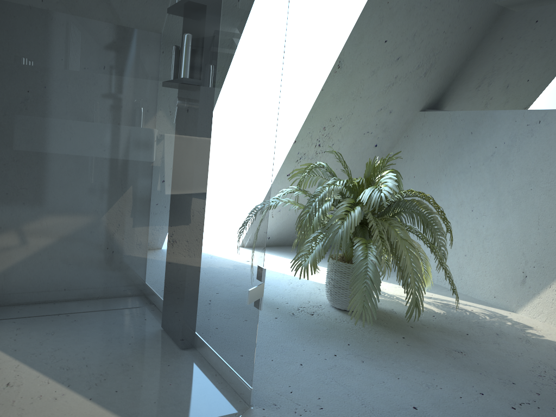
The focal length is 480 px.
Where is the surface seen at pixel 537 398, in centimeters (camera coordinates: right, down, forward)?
(99, 73, 184)

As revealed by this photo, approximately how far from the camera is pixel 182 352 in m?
1.15

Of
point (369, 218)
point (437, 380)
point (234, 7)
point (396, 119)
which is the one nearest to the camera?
point (234, 7)

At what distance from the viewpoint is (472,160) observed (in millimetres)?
3215

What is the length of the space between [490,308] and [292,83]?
6.45ft

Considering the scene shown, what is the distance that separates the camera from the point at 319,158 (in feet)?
11.8

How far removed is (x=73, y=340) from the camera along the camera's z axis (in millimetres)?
822

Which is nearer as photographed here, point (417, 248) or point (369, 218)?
point (369, 218)

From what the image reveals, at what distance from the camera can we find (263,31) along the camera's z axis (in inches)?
51.1

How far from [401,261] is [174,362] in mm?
1442

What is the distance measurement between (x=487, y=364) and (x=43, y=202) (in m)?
2.01

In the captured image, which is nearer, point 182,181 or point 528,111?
point 182,181

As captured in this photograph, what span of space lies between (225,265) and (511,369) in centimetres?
151

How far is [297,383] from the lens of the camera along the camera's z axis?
1772 millimetres

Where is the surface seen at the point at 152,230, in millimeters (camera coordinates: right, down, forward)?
(-255, 45, 979)

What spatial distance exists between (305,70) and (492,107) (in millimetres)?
1277

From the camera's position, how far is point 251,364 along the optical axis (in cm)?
154

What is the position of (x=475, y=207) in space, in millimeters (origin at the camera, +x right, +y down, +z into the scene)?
(1310, -9, 3186)

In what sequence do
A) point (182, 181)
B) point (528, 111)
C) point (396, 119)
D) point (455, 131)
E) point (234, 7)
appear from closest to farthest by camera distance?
point (182, 181)
point (234, 7)
point (528, 111)
point (455, 131)
point (396, 119)

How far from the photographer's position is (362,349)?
2140 millimetres

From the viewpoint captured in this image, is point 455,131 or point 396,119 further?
point 396,119

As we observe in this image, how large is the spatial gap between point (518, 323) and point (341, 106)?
1.73 m

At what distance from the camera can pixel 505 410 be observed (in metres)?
1.72
